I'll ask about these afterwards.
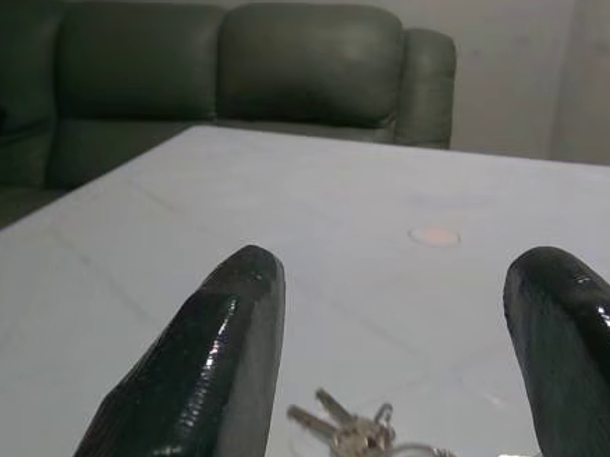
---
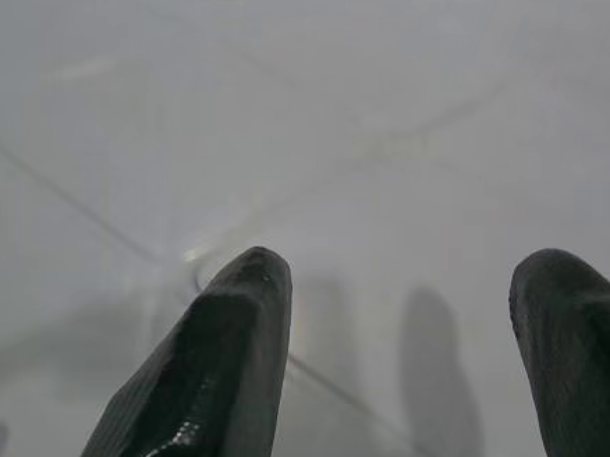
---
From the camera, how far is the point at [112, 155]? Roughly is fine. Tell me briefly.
It's about 21 centimetres away.
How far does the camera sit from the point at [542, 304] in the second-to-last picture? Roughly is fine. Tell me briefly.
The point at [542, 304] in the second-to-last picture sits about 8 centimetres away.
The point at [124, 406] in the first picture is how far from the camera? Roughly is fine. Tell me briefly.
It's 6 centimetres away.
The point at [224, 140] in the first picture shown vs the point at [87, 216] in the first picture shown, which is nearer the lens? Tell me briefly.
the point at [87, 216] in the first picture shown
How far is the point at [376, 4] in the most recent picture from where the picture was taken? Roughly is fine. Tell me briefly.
Around 33 centimetres.
